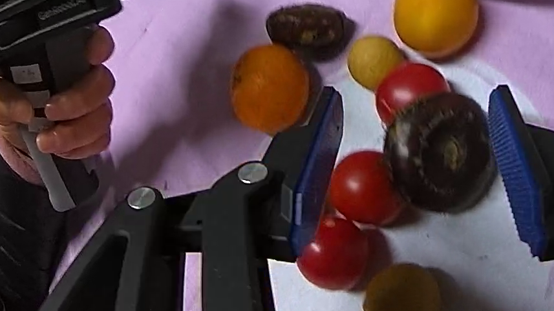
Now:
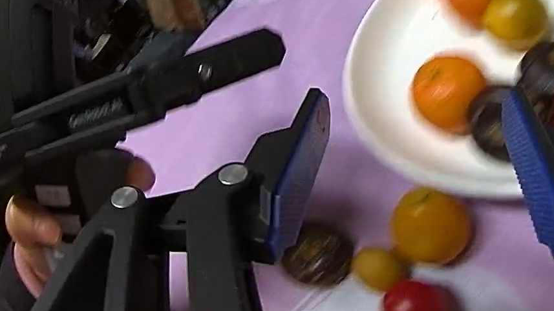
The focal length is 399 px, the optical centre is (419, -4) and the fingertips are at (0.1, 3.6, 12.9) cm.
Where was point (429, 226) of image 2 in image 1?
[434, 1]
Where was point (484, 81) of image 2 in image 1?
out of view
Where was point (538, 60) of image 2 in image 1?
out of view
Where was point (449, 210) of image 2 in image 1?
out of view
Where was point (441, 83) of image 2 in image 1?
out of view
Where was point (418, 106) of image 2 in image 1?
out of view
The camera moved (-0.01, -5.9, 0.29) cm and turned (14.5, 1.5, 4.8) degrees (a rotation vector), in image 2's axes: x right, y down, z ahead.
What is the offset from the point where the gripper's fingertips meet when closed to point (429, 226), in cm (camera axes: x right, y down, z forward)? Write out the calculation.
Match in image 1: (434, 1)
Lens distortion: too large to triangulate
Depth ≈ 15.0 cm
Right of the camera ≈ 0.4 cm
Down from the camera ≈ 9.9 cm
Offset = (right, down, depth) - fingertips = (0.4, 9.9, 15.0) - (0.1, 3.6, 12.9) = (0.3, 6.3, 2.1) cm
Between the fingers? no
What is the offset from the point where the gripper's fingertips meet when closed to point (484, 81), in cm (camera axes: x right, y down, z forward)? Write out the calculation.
Match in image 1: out of view, so can't triangulate
Depth ≈ 20.2 cm
Right of the camera = (x - centre x) * depth / focal length = (484 - 419) * 20.2 / 399 = 3.3 cm
Down from the camera = (y - centre y) * depth / focal length = (81 - (-4)) * 20.2 / 399 = 4.3 cm
Offset = (right, down, depth) - fingertips = (3.3, 4.3, 20.2) - (0.1, 3.6, 12.9) = (3.2, 0.7, 7.3) cm
Between the fingers? no
